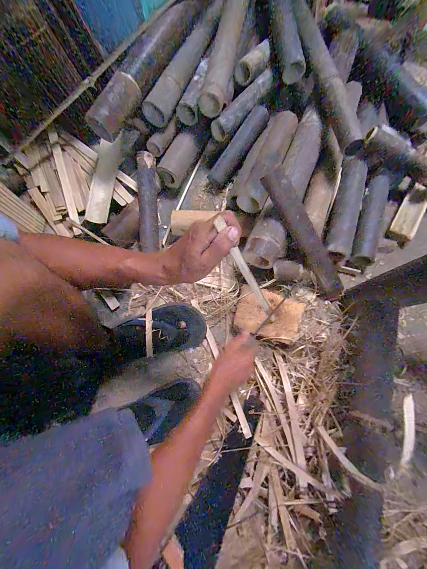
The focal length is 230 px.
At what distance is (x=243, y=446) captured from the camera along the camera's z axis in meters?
0.514

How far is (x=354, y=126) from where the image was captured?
76.0 centimetres

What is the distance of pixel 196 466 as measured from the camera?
0.524 meters

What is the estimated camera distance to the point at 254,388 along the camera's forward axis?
1.831ft

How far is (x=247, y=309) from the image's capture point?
0.585 metres

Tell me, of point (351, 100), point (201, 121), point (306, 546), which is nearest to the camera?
point (306, 546)

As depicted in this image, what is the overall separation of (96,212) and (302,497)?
2.751 feet

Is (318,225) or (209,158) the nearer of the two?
(318,225)

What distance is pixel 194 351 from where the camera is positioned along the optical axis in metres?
0.597

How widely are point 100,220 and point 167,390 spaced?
485 millimetres

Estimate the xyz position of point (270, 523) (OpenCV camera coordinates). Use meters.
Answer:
(0.121, 0.512, 0.483)

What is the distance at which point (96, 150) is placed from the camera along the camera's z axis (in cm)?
66.3

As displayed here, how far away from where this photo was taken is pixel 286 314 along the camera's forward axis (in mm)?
577

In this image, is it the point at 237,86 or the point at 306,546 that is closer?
the point at 306,546

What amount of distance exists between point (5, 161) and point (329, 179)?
85.0cm

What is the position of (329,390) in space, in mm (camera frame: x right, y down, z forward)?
(281, 258, 547)

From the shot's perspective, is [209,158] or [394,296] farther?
[209,158]

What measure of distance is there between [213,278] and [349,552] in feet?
2.122

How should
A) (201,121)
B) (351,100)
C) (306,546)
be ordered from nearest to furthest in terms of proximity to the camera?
1. (306,546)
2. (201,121)
3. (351,100)

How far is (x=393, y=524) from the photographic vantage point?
1.587 ft

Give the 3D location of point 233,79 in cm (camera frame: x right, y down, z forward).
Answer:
(5.7, -59.4, 65.4)

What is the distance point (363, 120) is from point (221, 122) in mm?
500

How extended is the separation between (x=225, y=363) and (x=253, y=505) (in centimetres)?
29.9
